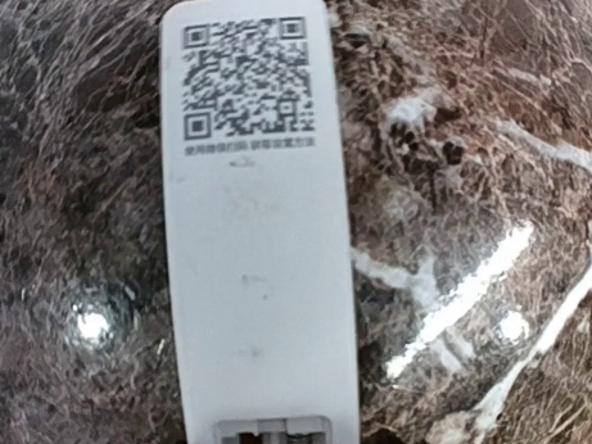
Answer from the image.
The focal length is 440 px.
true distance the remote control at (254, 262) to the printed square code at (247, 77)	36 mm
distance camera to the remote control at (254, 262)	82 mm
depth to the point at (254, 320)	82 mm
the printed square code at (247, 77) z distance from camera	83 mm
